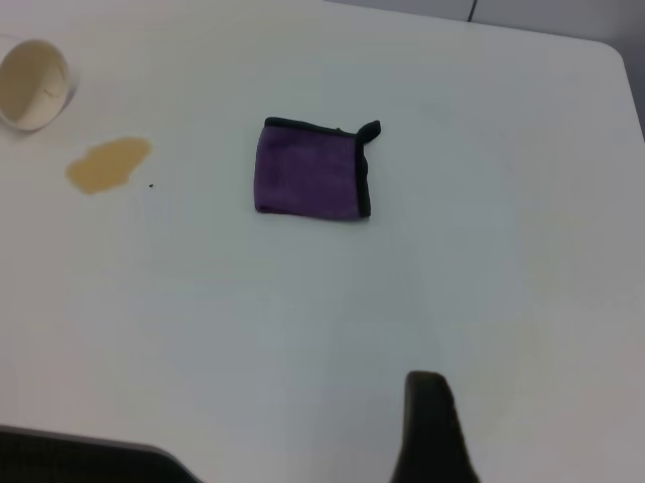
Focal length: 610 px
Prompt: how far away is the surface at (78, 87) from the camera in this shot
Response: approximately 66.1 centimetres

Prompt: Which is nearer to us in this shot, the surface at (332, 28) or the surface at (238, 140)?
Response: the surface at (238, 140)

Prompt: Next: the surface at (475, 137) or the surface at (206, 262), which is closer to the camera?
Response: the surface at (206, 262)

